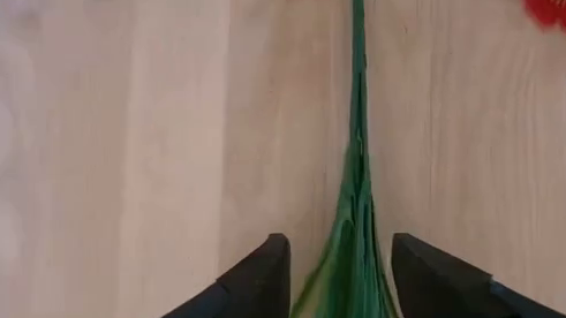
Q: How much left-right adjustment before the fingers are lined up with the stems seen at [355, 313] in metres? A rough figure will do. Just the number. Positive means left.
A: -0.01
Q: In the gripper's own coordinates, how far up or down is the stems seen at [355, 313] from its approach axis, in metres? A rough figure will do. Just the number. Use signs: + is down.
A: 0.04
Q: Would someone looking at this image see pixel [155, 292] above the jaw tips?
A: no
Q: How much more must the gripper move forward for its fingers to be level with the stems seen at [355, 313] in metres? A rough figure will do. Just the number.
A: 0.03
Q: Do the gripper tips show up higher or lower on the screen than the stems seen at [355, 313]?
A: higher
